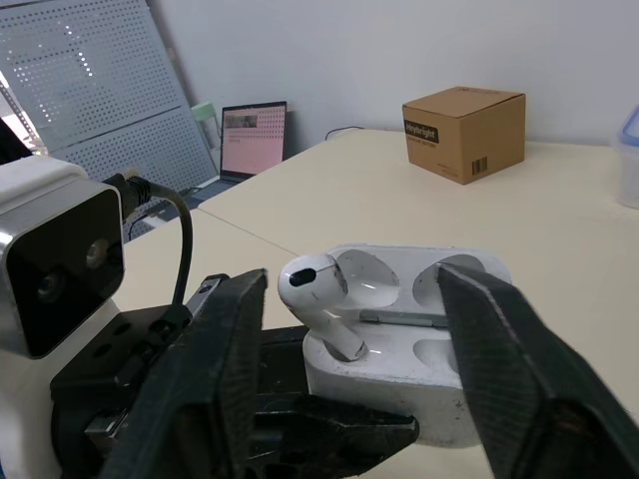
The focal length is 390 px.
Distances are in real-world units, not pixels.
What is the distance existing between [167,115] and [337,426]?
1411 millimetres

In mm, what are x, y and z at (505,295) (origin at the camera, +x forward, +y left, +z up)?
(75, -36, -10)

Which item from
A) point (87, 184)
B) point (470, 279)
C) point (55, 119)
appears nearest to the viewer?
point (470, 279)

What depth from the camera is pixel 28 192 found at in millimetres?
103

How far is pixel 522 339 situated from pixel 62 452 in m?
0.127

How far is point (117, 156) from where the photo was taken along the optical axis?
49.35 inches

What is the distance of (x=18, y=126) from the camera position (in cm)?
114.8

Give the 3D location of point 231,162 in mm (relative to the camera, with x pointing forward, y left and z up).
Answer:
(1216, 277, 247)

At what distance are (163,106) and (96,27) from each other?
0.901 feet

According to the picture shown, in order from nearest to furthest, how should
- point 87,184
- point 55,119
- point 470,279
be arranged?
1. point 470,279
2. point 87,184
3. point 55,119

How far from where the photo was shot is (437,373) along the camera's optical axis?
88 millimetres

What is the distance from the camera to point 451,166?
53.7 cm

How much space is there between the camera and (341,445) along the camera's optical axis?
0.301ft

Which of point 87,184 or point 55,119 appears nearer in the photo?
point 87,184

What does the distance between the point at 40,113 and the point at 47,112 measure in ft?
0.057

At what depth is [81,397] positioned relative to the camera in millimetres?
112

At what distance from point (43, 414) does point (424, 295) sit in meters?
0.113

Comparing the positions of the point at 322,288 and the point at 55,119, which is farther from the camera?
the point at 55,119

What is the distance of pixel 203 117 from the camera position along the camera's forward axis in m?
1.242

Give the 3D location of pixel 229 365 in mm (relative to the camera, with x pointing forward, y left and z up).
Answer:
(63, 15, -20)

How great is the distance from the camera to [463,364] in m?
0.086

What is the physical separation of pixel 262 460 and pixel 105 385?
5.0cm

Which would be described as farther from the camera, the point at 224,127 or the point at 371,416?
the point at 224,127
